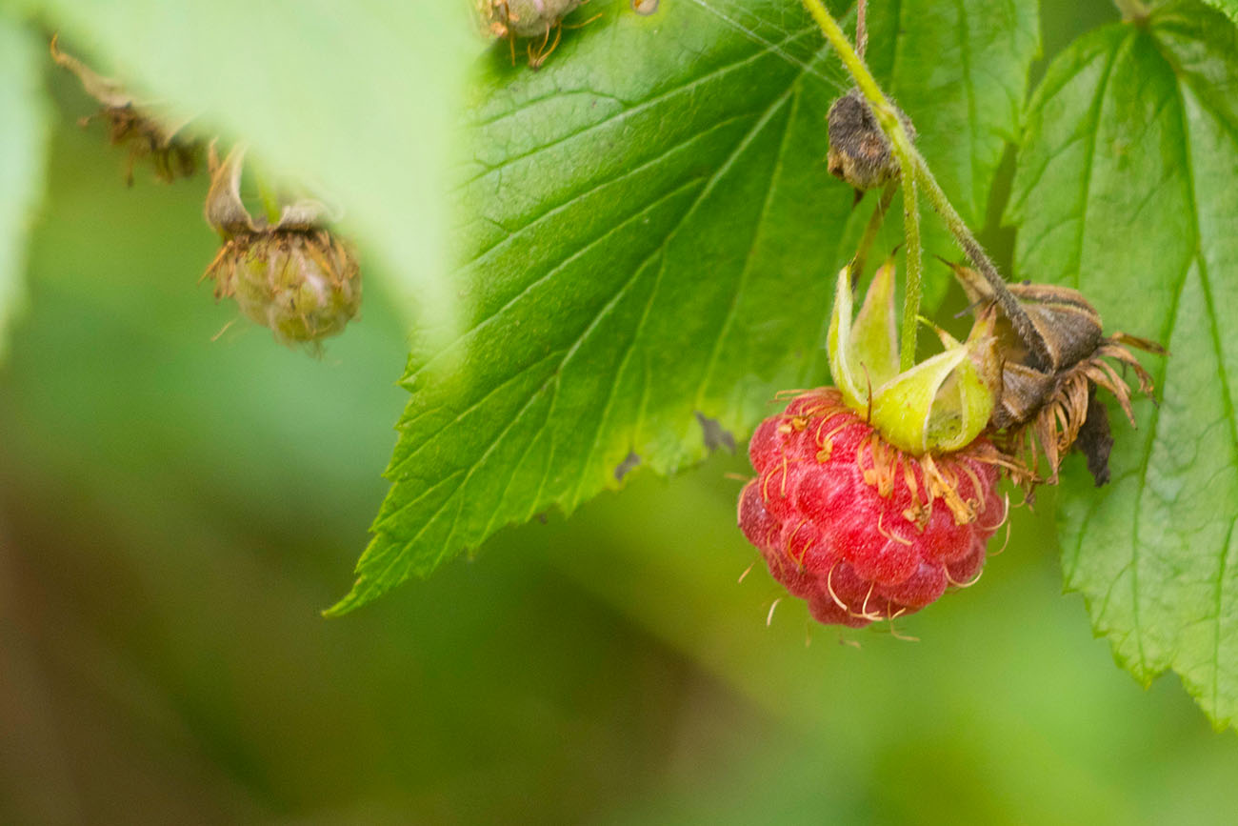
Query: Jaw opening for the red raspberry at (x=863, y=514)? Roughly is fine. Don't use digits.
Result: Fifteen millimetres
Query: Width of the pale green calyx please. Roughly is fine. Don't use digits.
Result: Twelve millimetres
